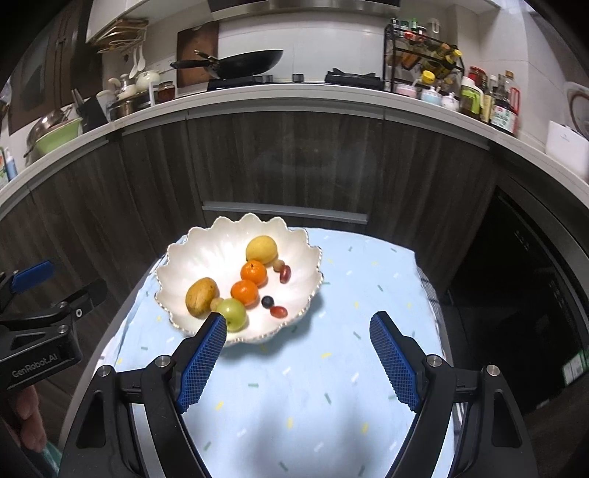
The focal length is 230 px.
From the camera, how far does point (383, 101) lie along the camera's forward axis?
445 millimetres

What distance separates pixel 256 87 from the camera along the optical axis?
471 millimetres

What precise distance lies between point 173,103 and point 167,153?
195mm

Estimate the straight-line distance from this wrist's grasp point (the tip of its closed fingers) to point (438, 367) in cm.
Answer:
8.3

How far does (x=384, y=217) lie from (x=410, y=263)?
0.29 metres

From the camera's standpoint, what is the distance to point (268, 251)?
0.41 meters

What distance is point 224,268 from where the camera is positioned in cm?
43.2

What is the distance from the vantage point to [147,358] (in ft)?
0.90

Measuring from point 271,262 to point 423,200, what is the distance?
513 mm

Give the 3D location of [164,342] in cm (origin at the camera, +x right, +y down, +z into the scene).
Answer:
(-21.7, 14.4, 30.3)

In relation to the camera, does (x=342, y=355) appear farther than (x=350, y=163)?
No

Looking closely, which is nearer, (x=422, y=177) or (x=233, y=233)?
(x=233, y=233)

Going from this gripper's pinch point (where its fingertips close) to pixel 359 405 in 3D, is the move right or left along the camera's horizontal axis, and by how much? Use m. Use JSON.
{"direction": "right", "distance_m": 0.080}

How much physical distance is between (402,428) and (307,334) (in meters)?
0.21

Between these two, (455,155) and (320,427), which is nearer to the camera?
(320,427)

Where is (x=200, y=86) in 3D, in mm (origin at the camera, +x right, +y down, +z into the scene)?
(-531, -908, 904)

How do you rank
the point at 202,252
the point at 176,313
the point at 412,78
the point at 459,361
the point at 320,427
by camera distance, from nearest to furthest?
the point at 320,427 < the point at 176,313 < the point at 202,252 < the point at 459,361 < the point at 412,78

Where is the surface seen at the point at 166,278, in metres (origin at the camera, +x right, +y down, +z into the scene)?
(-0.226, 0.043, 0.345)

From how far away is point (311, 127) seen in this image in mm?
549

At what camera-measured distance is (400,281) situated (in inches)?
16.02

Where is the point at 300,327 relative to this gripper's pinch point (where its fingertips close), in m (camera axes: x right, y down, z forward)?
(0.004, 0.079, 0.217)

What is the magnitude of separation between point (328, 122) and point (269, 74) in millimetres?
679

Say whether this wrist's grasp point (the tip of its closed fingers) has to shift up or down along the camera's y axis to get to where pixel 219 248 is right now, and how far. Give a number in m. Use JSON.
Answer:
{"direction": "up", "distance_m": 0.048}

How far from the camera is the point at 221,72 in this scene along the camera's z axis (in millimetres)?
627

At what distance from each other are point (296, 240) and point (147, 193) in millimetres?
749

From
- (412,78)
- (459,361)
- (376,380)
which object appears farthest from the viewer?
(412,78)

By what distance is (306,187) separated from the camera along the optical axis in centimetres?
67.2
